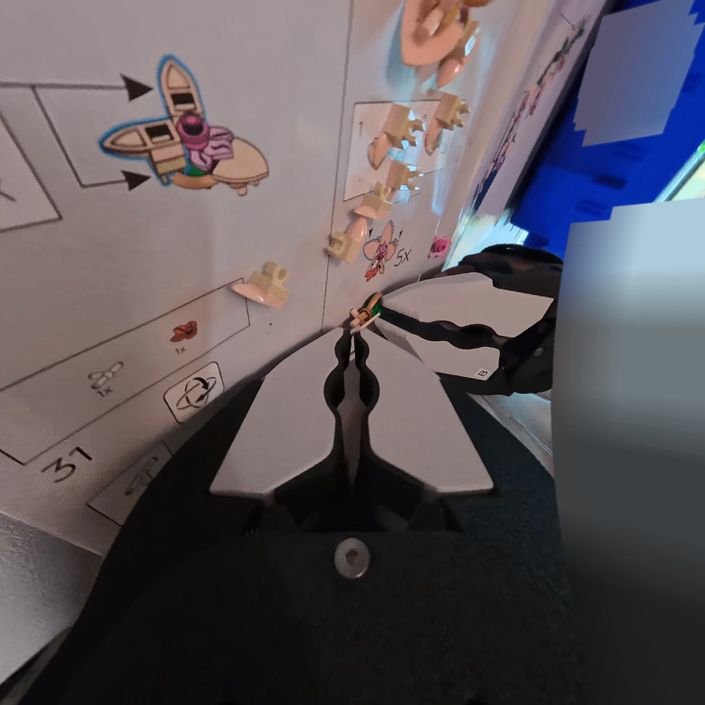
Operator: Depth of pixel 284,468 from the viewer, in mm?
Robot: 68 mm
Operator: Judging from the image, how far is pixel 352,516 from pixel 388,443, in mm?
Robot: 132 mm
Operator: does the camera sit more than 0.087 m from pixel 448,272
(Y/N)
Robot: Y
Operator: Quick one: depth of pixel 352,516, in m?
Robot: 0.181 m
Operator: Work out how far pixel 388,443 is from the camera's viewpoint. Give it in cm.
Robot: 7.4 cm
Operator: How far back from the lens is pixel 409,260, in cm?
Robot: 16.6 cm
